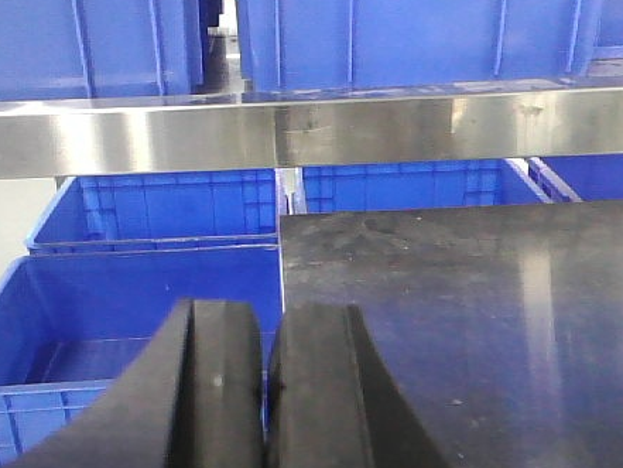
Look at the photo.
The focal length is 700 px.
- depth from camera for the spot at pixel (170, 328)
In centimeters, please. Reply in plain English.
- The spot at pixel (170, 328) lies at roughly 10.7 centimeters from the camera.
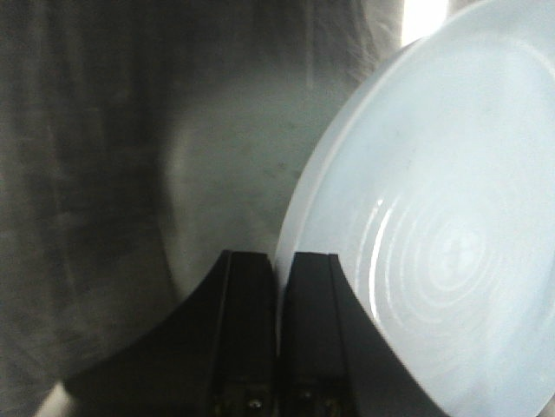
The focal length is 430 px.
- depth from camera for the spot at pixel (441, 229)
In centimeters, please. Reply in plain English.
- The spot at pixel (441, 229) lies at roughly 15.2 centimeters from the camera.
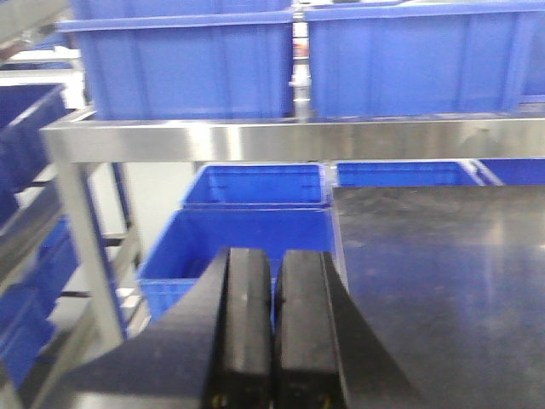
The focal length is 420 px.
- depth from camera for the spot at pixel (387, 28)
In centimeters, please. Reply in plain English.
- The spot at pixel (387, 28) lies at roughly 62.8 centimeters from the camera.
